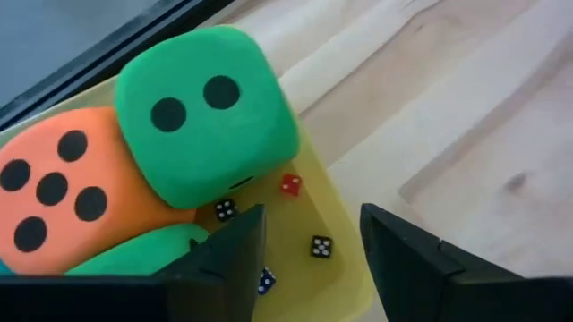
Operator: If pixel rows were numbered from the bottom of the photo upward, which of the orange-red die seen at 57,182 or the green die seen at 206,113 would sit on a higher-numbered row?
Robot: The green die.
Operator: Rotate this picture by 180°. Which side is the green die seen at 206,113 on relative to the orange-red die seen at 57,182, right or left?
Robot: Left.
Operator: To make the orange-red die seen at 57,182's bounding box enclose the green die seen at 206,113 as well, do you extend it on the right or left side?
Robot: Right.
